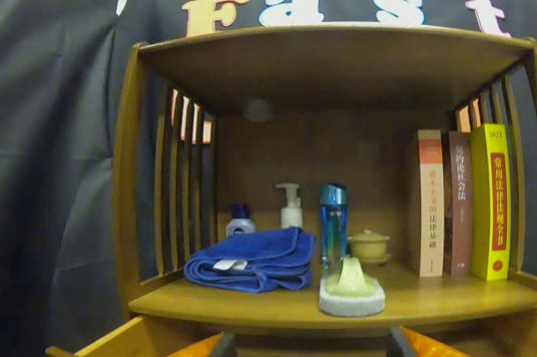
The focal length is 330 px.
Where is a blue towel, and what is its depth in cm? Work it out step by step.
Location: (253, 259)
Edge pixels: (184, 263), (311, 259)
Span in pixels = √((311 - 184)² + (263 - 259)²) = 127 px
Actual span ≈ 19.7 cm
Depth = focal length × actual span / span in pixels = 330 × 19.7 / 127 = 51.2 cm
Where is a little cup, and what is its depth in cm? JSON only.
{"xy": [369, 246], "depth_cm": 61.7}
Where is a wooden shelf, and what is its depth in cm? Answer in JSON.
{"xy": [438, 301], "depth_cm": 38.0}
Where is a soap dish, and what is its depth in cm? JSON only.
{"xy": [352, 294], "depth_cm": 35.7}
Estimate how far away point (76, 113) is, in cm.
92.5
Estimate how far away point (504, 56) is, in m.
0.383
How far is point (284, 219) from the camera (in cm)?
67.5
